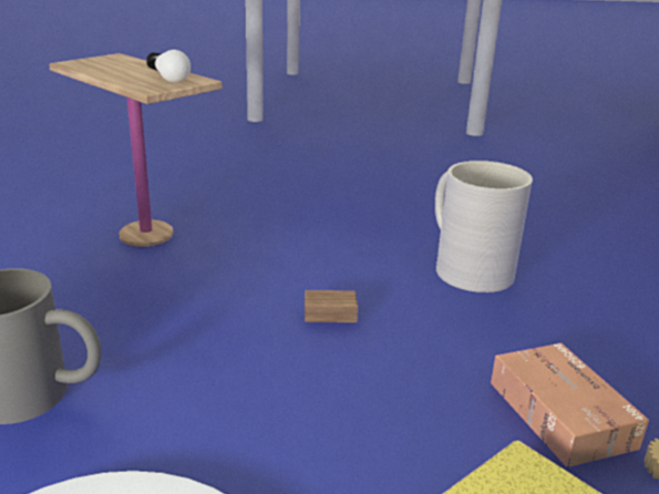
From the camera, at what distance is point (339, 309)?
62.2cm

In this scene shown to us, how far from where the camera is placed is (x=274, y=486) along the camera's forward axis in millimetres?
449

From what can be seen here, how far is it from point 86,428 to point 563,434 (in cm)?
33.6

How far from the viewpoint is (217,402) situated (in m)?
0.522

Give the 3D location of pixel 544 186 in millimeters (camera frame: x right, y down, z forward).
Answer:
(295, -83, 958)

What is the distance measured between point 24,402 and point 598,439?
0.404 metres

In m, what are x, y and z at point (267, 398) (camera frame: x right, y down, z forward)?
(-0.048, 0.117, 0.529)

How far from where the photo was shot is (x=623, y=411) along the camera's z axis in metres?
0.491

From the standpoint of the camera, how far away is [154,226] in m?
0.781

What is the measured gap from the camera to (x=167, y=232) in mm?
769

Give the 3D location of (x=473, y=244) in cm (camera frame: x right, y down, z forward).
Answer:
(13.9, -0.3, 67.0)

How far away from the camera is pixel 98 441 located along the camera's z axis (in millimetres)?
479

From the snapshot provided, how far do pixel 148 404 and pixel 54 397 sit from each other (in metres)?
0.071

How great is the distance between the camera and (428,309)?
25.84 inches

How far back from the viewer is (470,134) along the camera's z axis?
1.163 metres
